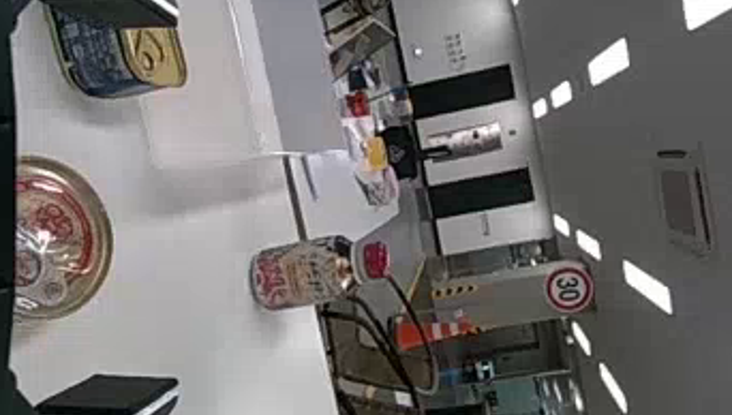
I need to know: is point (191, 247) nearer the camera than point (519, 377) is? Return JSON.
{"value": true}
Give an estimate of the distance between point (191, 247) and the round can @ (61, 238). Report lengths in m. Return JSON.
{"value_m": 0.15}
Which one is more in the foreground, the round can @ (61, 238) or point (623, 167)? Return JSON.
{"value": "round can @ (61, 238)"}
